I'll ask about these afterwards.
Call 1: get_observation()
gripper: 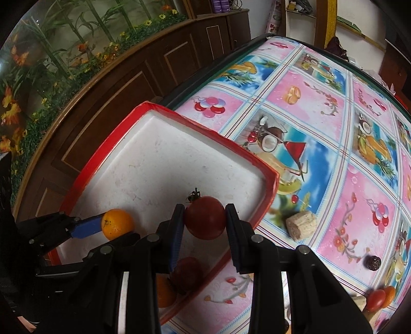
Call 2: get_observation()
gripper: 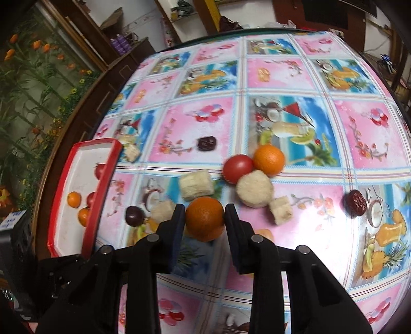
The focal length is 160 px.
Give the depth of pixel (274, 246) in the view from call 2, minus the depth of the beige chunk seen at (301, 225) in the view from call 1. -1.6 inches
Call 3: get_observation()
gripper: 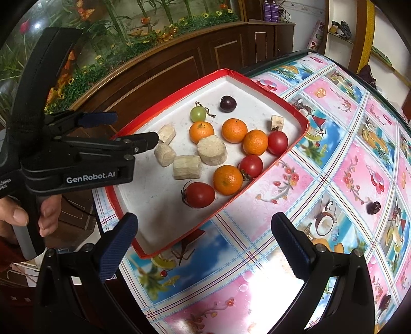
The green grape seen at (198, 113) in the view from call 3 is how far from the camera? ~9.1 inches
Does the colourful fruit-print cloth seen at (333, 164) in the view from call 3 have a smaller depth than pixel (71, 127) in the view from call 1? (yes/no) yes
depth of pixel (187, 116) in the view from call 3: ~10.2 inches
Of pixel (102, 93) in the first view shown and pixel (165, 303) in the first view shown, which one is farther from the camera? pixel (102, 93) in the first view shown
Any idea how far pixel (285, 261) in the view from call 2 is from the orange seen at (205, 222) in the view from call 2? ~2.4 inches
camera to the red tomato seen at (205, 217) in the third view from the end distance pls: ~4.1 inches
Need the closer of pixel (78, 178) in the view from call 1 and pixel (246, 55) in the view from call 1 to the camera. pixel (78, 178) in the view from call 1
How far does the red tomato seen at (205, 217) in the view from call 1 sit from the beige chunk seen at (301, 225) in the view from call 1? ~3.3 inches
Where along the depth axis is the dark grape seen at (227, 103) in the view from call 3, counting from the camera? ~9.1 inches
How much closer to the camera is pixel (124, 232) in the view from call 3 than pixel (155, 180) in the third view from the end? 3.6 inches
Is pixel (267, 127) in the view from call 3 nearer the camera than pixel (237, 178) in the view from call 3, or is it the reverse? pixel (237, 178) in the view from call 3
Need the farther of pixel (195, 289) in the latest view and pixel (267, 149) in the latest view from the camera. pixel (267, 149) in the latest view
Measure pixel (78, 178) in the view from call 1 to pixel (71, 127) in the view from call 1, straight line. ~25.4 inches
